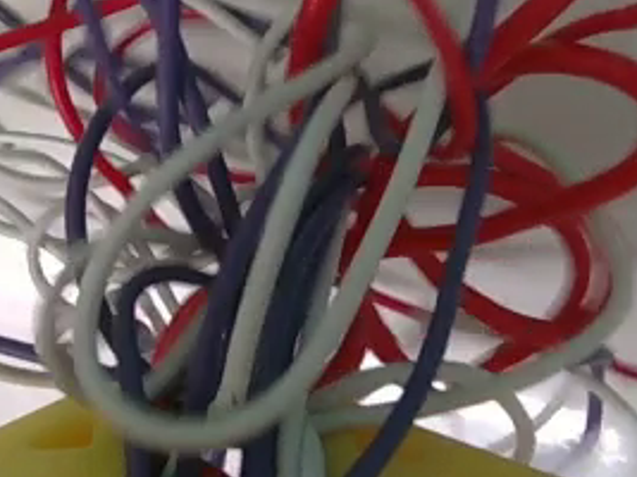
- Next, the distance between point [619, 53] and point [611, 456]. [metres] Just the number.
= 0.063
- From where this photo was taken, how far away is point [75, 468]? [metres] Just the number.
= 0.076
- So how far away from us is point [588, 106] in this picture? [metres] Just the number.
= 0.133
- depth of point [497, 299]
[metres] Just the number.
= 0.145
- Give an estimate of the distance between point [588, 106] and point [497, 299]. [metres] Just the number.
= 0.032
- Which sits in front relative to the camera, point [619, 53] or point [602, 378]?
= point [619, 53]
- Please tell me the depth of point [547, 404] as seen from the camera. [metres] Just the number.
= 0.147
